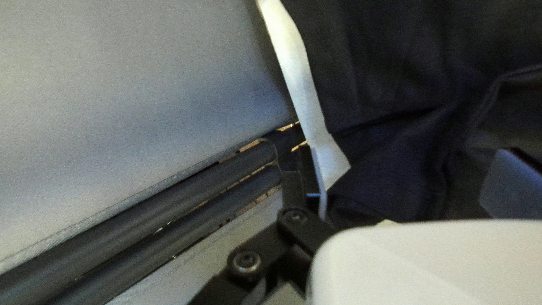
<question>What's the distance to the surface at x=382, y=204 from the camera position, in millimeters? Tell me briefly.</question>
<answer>The range from the camera to the surface at x=382, y=204 is 205 mm.</answer>
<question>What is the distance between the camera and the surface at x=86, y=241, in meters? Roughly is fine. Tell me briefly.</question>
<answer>In this image, the depth of the surface at x=86, y=241 is roughly 0.16 m.</answer>
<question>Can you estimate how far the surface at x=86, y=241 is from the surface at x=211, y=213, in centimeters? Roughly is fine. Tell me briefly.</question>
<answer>The surface at x=86, y=241 lies at a distance from the surface at x=211, y=213 of about 8 cm.</answer>
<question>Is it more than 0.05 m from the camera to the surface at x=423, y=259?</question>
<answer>yes</answer>
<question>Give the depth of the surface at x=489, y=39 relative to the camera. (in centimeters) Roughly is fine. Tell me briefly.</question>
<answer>The range from the camera to the surface at x=489, y=39 is 16 cm.</answer>
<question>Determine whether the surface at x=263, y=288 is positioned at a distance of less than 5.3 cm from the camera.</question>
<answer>no</answer>
